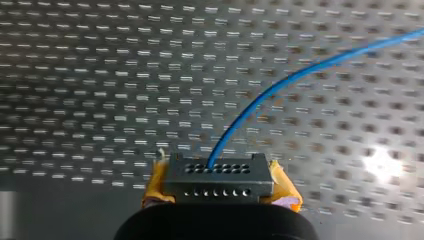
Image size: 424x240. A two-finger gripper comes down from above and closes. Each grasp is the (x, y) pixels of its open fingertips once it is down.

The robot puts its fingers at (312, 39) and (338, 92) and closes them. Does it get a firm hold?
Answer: Yes

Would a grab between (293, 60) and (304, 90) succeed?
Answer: No

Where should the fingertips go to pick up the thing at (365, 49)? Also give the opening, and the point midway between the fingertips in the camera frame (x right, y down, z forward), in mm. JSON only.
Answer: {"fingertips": [[341, 41], [353, 71]], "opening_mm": 26, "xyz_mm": [106, -57, 240]}

